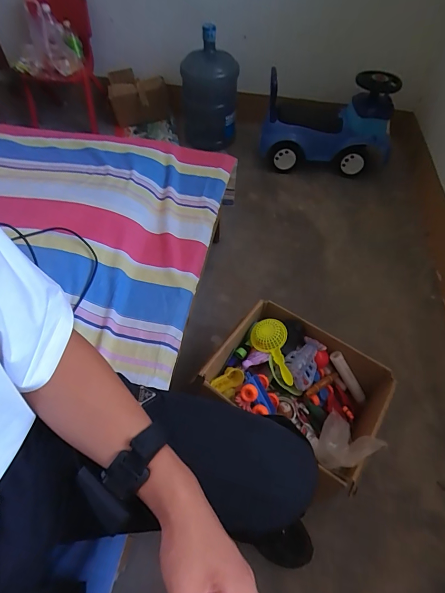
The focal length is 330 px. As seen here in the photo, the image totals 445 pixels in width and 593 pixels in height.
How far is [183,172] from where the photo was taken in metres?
0.968

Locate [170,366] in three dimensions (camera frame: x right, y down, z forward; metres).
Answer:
(-0.097, 0.131, 0.632)

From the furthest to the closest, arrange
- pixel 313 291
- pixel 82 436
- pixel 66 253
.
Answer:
pixel 313 291, pixel 66 253, pixel 82 436

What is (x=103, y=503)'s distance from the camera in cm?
33.3

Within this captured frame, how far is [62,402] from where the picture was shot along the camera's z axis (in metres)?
0.338

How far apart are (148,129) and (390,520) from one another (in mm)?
1771

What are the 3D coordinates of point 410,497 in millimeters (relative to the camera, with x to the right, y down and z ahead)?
(440, 472, 786)

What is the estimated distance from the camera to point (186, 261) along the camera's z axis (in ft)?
2.593

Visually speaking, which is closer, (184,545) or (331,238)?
(184,545)

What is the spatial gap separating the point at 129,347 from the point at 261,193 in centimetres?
97.8

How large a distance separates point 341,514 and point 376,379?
0.326 meters

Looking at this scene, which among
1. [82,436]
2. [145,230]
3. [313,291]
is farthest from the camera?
[313,291]

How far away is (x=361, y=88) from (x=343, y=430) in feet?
4.190

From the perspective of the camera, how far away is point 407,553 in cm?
72.8

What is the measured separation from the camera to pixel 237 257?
125.1 cm

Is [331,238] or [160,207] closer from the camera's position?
[160,207]

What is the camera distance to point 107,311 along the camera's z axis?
26.41 inches

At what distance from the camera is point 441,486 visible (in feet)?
2.634

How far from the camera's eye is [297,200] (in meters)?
1.410

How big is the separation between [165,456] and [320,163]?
147.3 centimetres

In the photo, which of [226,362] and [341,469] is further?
[226,362]

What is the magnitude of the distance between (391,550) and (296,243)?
3.085 feet

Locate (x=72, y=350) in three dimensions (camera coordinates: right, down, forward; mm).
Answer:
(-161, 58, 358)
